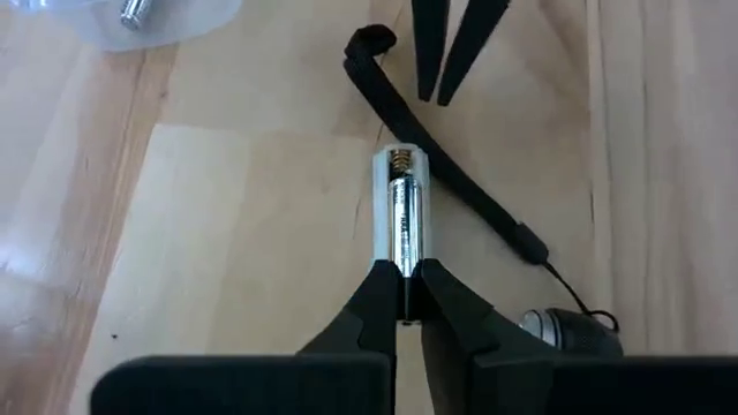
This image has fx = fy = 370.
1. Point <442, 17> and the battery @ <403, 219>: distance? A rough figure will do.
roughly 6 cm
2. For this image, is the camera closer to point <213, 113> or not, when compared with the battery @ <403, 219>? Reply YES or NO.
NO
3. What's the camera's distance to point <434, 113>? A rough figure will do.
roughly 16 cm
